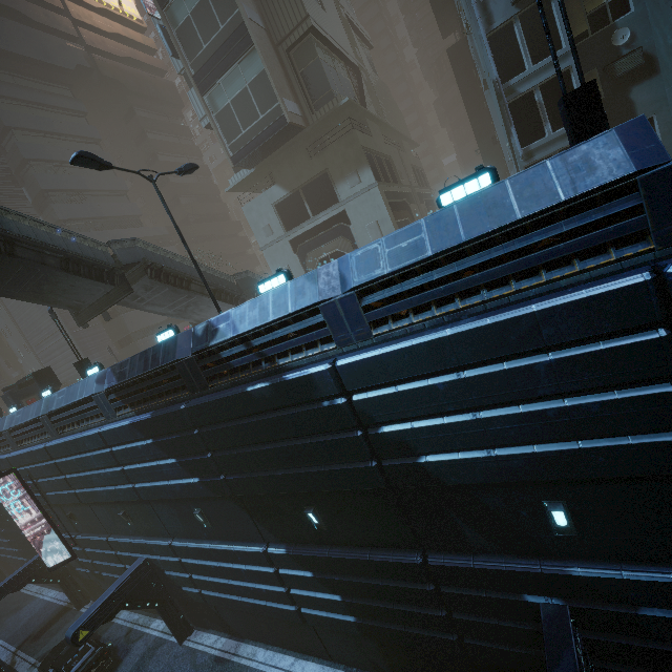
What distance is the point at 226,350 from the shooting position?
9.98 m

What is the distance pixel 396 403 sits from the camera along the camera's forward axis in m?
7.60

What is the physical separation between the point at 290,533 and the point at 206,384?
5.81 meters

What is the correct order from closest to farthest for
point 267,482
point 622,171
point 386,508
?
1. point 622,171
2. point 386,508
3. point 267,482

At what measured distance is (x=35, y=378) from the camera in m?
21.8

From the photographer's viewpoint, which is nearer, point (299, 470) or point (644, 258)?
point (644, 258)

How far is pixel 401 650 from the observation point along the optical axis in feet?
36.6

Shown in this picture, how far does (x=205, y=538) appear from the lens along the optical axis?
13961mm

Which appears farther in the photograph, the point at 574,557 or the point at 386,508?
the point at 386,508

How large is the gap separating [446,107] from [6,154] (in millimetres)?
61868

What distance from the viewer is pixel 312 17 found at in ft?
75.8

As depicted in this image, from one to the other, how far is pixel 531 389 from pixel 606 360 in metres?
1.23

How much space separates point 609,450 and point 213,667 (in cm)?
1900

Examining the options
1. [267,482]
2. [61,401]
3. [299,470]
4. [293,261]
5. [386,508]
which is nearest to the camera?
[386,508]

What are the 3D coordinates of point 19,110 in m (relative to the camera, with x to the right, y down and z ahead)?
(-30.65, -21.81, 32.53)

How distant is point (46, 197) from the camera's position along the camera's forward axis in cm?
3284

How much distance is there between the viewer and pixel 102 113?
149ft

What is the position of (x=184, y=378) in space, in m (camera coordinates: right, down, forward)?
(-5.02, 1.41, 11.12)

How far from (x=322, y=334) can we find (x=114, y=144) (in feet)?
184

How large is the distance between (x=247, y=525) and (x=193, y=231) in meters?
42.2

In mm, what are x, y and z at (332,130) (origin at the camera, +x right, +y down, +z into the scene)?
(-294, -16438, 26906)

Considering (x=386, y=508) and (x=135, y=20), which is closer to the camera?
(x=386, y=508)

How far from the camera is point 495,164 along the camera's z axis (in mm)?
30500
